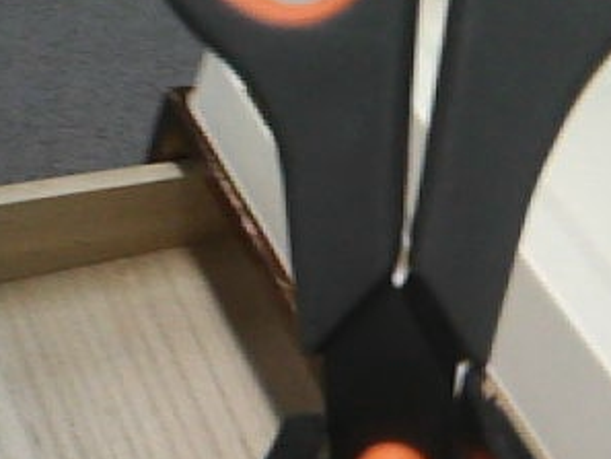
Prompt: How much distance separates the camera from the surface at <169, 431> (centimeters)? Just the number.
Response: 42.0

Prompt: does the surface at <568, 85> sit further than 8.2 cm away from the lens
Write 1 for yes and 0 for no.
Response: 1

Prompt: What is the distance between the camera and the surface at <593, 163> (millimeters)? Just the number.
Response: 412

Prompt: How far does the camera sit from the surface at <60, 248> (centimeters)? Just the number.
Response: 45.3

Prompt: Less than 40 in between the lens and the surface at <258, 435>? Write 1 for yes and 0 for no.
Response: 1

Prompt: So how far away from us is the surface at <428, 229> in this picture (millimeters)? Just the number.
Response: 113

